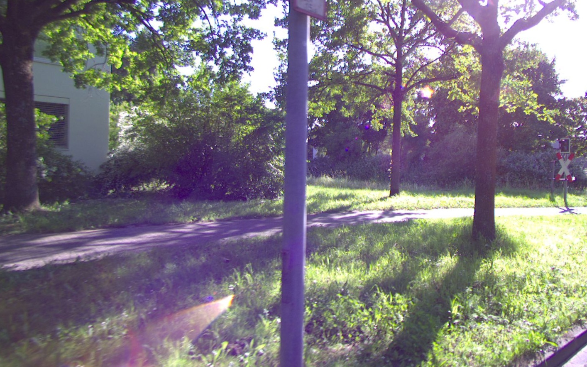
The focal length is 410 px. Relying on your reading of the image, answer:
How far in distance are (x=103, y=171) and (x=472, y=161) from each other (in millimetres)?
27649

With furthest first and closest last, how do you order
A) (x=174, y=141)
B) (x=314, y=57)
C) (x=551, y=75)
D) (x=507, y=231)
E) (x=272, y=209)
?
(x=551, y=75) > (x=174, y=141) > (x=272, y=209) > (x=507, y=231) > (x=314, y=57)

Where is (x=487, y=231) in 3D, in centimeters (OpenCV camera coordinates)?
(337, 81, 699)

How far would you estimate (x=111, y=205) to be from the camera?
12.0 metres

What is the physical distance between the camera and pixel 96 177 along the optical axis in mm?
17737

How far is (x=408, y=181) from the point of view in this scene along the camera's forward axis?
106 ft

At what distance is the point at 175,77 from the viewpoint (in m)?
15.6

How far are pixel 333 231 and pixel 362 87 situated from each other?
46.7 feet

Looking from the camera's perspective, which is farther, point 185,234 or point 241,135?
point 241,135

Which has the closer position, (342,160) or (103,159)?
(103,159)

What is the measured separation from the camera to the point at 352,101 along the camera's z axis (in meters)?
21.0

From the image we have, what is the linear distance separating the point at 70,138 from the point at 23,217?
378 inches

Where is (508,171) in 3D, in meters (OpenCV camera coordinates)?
(16.84, -0.92, 31.15)

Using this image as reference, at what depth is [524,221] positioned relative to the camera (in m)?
9.61

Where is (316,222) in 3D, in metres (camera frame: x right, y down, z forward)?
(0.56, 0.89, 9.74)

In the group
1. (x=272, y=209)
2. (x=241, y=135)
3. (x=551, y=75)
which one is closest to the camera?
(x=272, y=209)

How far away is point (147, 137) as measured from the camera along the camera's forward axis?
18.2 metres

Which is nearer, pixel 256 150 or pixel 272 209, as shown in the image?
pixel 272 209

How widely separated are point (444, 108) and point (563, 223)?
105 ft

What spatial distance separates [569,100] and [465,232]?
120 ft

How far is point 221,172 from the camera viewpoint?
17.0m

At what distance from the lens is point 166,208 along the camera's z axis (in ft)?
37.2

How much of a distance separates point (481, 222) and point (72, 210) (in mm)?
9092
